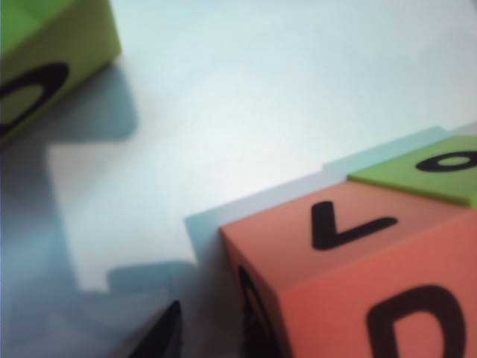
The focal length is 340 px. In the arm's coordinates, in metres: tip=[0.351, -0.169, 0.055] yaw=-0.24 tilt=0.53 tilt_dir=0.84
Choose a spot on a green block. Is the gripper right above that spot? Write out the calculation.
Green block: pixel (440, 171)
Where the gripper would land: (201, 289)
Offset right in the image ≈ 0.066 m
Offset up in the image ≈ 0.042 m
Image right, in the arm's axes = (cos(yaw), sin(yaw)) = (cos(-0.24), sin(-0.24)) = (0.971, -0.238)
Image up, in the arm's axes = (-sin(yaw), cos(yaw)) = (0.238, 0.971)
Move = offset right · image right + offset up · image up = 0.066 · (0.971, -0.238) + 0.042 · (0.238, 0.971) = (0.074, 0.025) m
New position = tip + move = (0.351, -0.169) + (0.074, 0.025) = (0.425, -0.144) m
Length of the move = √(0.074² + 0.025²) = 0.078 m
Lined up (within 0.02 m)? 0.078 ≥ 0.02, so no
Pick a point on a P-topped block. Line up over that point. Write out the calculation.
P-topped block: pixel (358, 270)
Where the gripper would land: (201, 289)
Offset right in the image ≈ 0.026 m
Offset up in the image ≈ 0.021 m
Image right, in the arm's axes = (cos(yaw), sin(yaw)) = (cos(-0.24), sin(-0.24)) = (0.971, -0.238)
Image up, in the arm's axes = (-sin(yaw), cos(yaw)) = (0.238, 0.971)
Move = offset right · image right + offset up · image up = 0.026 · (0.971, -0.238) + 0.021 · (0.238, 0.971) = (0.030, 0.014) m
New position = tip + move = (0.351, -0.169) + (0.030, 0.014) = (0.381, -0.155) m
Length of the move = √(0.030² + 0.014²) = 0.033 m
Already lined up (within 0.02 m)? 0.033 ≥ 0.02, so no
